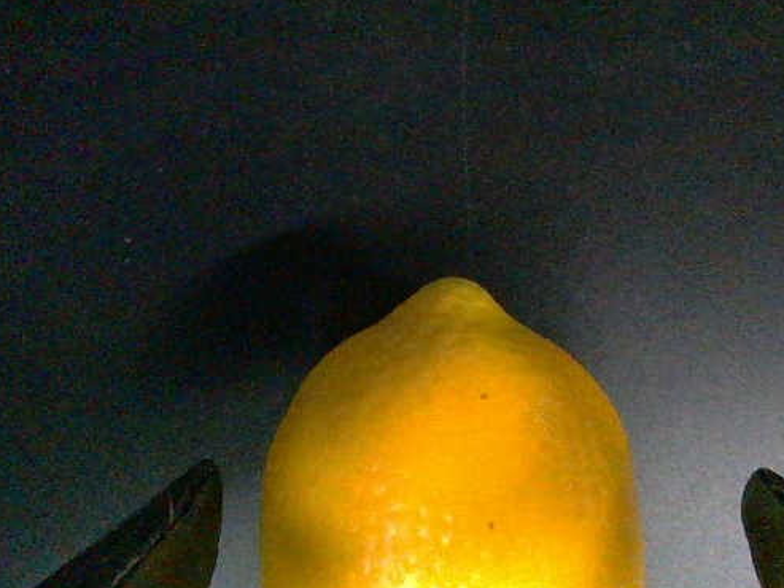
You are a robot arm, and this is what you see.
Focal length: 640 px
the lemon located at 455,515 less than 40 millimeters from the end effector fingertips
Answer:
Yes
